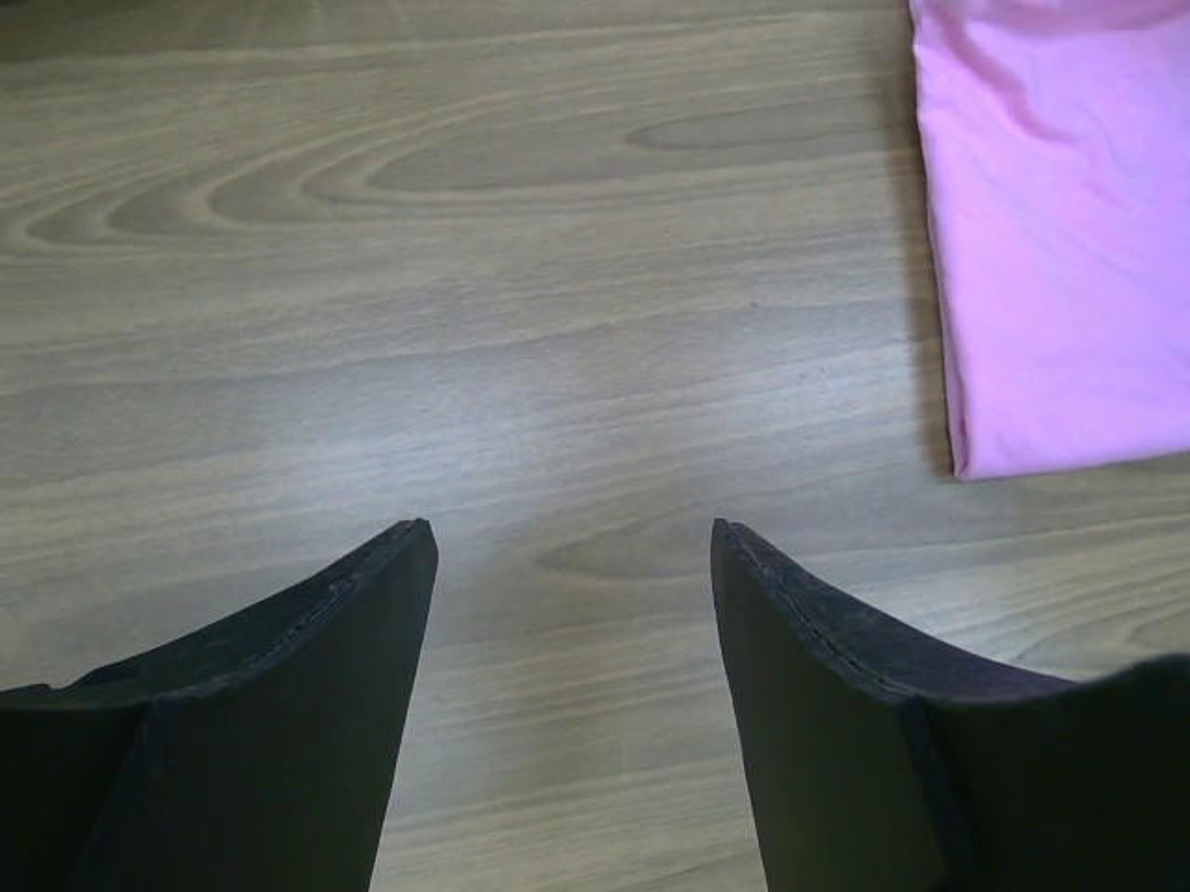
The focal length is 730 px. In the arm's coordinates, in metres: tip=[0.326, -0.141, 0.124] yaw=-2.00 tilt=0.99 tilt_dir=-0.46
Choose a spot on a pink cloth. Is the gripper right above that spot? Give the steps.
Pink cloth: at (1051, 101)
Where the gripper would land: (570, 533)
Offset right in the image ≈ 0.181 m
Offset up in the image ≈ 0.160 m
Image right, in the arm's axes = (cos(yaw), sin(yaw)) = (cos(-2.00), sin(-2.00)) = (-0.416, -0.909)
Image up, in the arm's axes = (-sin(yaw), cos(yaw)) = (0.909, -0.416)
Move = offset right × image right + offset up × image up = 0.181 × (-0.416, -0.909) + 0.160 × (0.909, -0.416) = (0.070, -0.231) m
New position = tip + move = (0.326, -0.141) + (0.070, -0.231) = (0.396, -0.372) m
Distance to move = √(0.070² + (-0.231)²) = 0.241 m
Lined up (within 0.02 m)? 0.241 ≥ 0.02, so no
